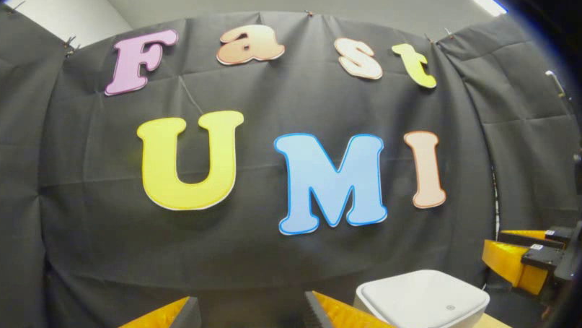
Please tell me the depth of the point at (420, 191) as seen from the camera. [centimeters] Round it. 76 cm.
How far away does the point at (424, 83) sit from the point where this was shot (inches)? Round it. 33 in.
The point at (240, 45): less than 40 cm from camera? No.
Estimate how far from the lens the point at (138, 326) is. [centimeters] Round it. 7 cm.
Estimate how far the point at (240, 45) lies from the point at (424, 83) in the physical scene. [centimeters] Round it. 78 cm.
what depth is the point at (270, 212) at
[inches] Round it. 26 in.
